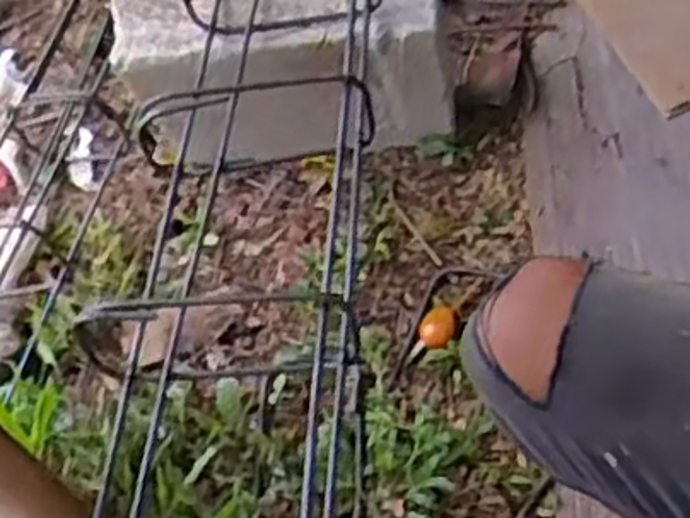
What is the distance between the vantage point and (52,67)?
4.458ft

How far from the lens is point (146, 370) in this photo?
40.37 inches

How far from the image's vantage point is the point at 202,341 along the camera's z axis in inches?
41.03

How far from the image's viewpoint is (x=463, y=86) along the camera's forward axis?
3.925ft

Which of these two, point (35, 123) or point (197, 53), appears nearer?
point (197, 53)

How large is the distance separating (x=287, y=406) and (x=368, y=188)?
0.280 metres

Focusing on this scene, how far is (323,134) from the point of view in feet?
3.806

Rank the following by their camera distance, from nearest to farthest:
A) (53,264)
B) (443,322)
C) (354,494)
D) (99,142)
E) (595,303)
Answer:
1. (595,303)
2. (354,494)
3. (443,322)
4. (53,264)
5. (99,142)

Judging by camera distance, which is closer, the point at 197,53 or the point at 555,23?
the point at 197,53

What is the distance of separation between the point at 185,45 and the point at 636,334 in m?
0.646

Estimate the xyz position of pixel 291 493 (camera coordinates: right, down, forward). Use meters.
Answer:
(-0.046, 0.205, 0.904)

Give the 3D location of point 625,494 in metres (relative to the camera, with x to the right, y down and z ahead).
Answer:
(0.161, 0.135, 0.577)

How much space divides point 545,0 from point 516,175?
0.873ft

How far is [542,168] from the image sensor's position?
1097 mm

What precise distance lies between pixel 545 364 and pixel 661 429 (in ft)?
0.240

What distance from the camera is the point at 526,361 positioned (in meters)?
0.578

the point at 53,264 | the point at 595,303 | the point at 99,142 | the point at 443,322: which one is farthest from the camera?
the point at 99,142

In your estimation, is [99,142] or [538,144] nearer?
[538,144]

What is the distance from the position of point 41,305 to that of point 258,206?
0.832 ft

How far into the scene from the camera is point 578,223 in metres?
1.031

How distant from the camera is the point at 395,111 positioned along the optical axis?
113.0cm

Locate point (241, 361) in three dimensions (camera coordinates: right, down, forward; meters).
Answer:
(-0.103, 0.103, 1.041)

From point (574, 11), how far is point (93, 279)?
0.631 m
